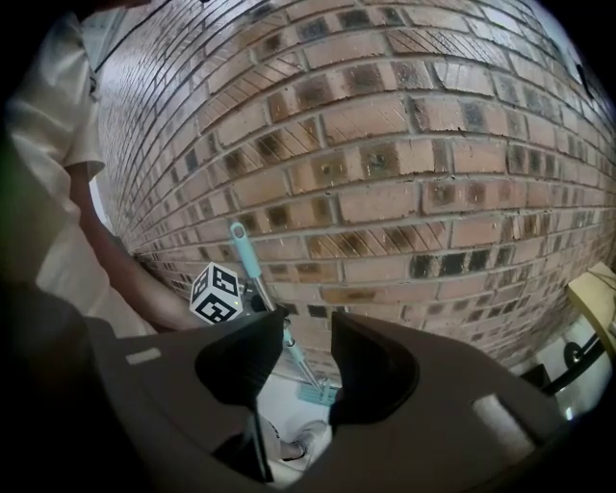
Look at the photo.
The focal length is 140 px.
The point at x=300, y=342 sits 452 millimeters from the camera.
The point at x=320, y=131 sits 175 millimeters from the camera.
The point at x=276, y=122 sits 183 millimeters from the camera.
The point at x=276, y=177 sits 225 millimeters from the camera.
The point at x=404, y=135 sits 145 millimeters from the camera.
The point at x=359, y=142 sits 168 millimeters from the camera.
